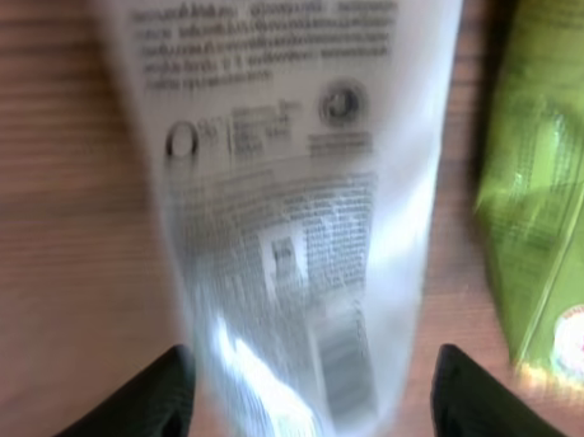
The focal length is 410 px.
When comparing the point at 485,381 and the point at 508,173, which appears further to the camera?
the point at 508,173

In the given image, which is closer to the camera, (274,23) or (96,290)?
(274,23)

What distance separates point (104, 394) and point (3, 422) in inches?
2.23

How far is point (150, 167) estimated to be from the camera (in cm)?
11.5

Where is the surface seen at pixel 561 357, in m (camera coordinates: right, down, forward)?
(0.064, 0.033, 0.094)

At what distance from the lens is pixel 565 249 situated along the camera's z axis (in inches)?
3.37

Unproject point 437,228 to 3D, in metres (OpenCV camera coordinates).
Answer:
(0.044, 0.003, 0.125)

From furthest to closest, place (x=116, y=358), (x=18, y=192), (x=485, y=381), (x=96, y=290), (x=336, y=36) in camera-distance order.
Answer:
(x=116, y=358) > (x=96, y=290) > (x=18, y=192) > (x=336, y=36) > (x=485, y=381)

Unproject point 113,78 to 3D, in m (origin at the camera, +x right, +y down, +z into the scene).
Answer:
(-0.043, -0.034, 0.101)

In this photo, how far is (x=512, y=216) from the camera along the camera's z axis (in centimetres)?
9.6

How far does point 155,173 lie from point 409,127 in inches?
2.73

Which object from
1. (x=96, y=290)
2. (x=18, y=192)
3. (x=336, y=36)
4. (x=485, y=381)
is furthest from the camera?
(x=96, y=290)

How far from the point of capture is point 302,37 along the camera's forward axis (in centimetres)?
9.3

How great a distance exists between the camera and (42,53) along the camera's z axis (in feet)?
0.322

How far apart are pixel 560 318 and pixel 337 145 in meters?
0.066

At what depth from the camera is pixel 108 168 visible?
11.5cm

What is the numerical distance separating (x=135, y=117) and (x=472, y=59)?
8.4cm

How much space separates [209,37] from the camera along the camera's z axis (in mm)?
94

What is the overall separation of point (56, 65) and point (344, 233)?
8.3 cm

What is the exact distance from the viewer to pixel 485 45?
95mm

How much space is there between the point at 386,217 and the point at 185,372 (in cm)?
6.7

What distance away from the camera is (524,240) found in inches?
3.68

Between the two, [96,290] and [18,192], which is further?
[96,290]
